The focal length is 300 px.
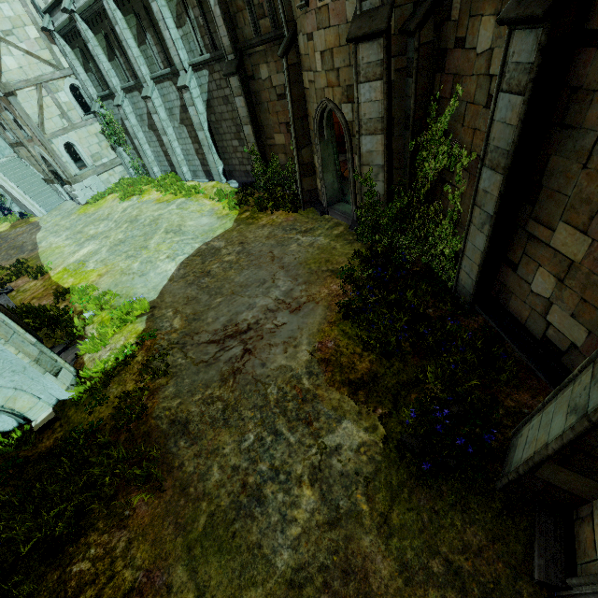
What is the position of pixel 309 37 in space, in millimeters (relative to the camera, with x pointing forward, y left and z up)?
(8656, -311, 7561)

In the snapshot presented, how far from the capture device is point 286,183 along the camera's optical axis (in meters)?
14.9

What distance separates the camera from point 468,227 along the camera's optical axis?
6.32 metres

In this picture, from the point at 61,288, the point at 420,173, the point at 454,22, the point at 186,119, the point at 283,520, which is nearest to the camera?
the point at 283,520

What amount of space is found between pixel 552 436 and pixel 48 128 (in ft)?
94.0

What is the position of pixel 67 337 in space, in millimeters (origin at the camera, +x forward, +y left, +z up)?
(9914, 7668, -1286)

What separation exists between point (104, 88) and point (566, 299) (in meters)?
27.0

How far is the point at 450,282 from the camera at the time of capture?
757 cm

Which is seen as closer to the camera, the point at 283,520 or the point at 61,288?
the point at 283,520

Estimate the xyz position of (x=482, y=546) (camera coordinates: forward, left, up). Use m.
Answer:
(4.22, -2.59, -3.49)

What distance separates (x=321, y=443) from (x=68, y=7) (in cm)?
2467

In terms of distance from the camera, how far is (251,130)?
46.2ft

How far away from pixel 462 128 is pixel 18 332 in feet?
35.4

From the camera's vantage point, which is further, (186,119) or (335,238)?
(186,119)

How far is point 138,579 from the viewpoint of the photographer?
468cm

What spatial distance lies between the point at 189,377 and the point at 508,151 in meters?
7.88

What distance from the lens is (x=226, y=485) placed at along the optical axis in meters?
5.51

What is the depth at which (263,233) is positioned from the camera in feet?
40.4

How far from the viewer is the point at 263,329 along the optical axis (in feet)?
26.8

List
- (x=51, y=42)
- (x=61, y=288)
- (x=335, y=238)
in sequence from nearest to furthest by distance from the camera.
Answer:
(x=335, y=238) < (x=61, y=288) < (x=51, y=42)

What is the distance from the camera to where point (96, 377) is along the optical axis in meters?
7.87

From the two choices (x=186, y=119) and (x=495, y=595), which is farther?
(x=186, y=119)

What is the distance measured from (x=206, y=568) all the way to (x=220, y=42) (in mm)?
17547
